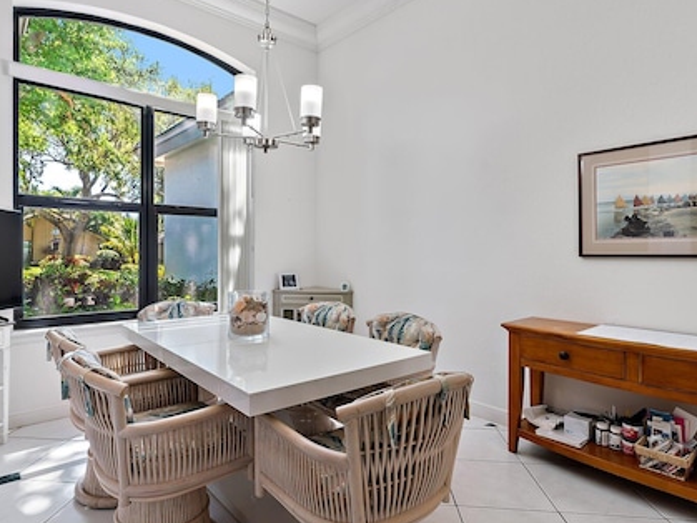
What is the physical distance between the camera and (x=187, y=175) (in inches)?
151

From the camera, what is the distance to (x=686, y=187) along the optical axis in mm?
2337

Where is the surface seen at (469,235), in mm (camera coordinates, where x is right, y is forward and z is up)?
(882, 3225, 193)

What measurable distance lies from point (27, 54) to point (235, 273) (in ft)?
7.45

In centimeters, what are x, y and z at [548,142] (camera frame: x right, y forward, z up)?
(127, 283, 77)

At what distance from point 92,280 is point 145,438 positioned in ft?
7.70

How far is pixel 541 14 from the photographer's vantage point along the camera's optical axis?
2.83m

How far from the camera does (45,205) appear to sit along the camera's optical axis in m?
3.03

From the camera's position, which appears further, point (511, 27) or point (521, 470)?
point (511, 27)

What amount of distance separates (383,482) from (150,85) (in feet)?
12.0

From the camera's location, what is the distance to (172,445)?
1.47 m

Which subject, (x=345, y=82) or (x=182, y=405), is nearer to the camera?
(x=182, y=405)

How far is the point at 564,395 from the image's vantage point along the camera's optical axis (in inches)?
111

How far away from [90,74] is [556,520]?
4.18 metres

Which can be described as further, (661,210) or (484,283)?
(484,283)

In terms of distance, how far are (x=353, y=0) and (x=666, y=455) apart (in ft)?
13.2

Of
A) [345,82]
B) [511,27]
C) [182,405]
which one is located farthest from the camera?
[345,82]

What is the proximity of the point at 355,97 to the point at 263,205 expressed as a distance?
1.35 m

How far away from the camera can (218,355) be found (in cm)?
175

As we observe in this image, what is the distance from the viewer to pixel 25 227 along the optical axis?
2.98 metres

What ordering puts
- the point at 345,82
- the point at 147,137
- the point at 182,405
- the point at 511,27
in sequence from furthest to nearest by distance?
the point at 345,82 > the point at 147,137 > the point at 511,27 > the point at 182,405

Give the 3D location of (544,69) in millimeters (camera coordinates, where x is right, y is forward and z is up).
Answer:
(1252, 2822, 1240)

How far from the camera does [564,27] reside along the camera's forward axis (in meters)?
2.73
